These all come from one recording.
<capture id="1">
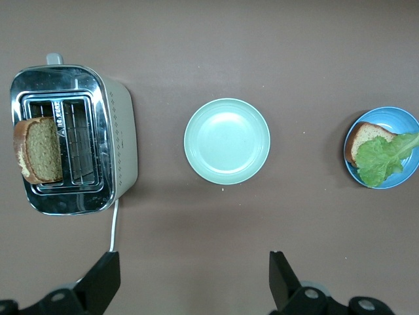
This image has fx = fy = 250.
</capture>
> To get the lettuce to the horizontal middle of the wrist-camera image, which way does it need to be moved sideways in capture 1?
Left
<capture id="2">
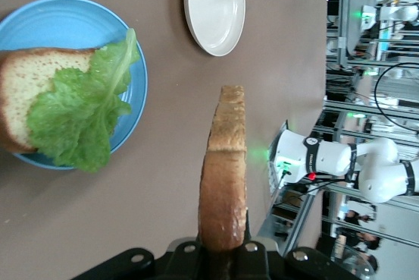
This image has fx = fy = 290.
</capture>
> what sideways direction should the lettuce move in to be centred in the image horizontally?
Right
